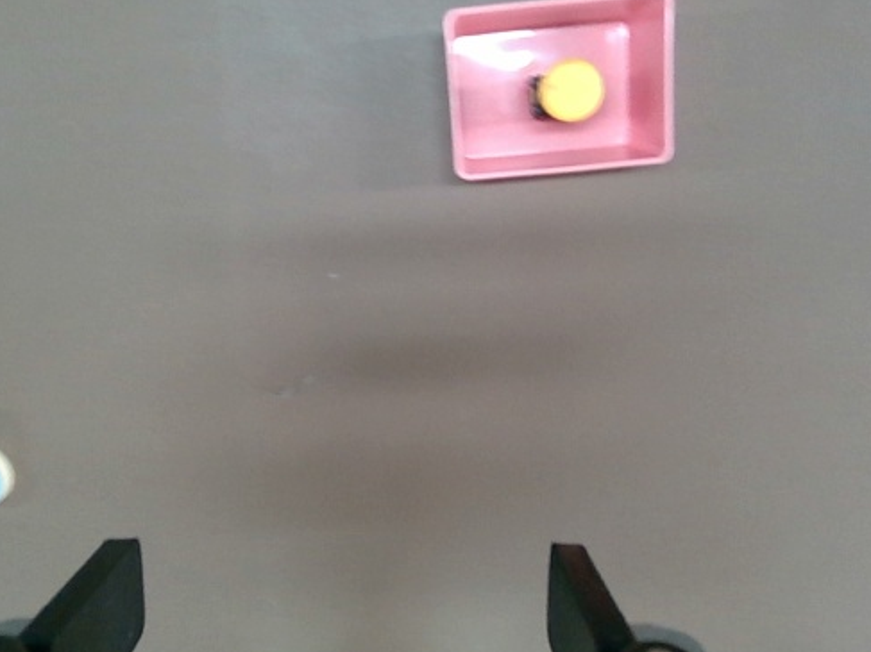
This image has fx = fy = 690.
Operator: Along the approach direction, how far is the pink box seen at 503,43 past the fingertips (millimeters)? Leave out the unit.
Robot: 372
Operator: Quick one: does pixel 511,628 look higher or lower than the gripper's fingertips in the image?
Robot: Lower
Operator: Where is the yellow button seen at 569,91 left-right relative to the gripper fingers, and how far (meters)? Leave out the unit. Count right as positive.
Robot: +0.123
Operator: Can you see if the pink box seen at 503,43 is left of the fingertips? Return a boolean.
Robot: False
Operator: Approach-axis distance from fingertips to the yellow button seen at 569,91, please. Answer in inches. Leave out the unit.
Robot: 11.7
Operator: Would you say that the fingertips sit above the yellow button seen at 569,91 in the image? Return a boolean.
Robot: False
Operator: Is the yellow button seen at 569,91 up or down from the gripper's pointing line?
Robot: up
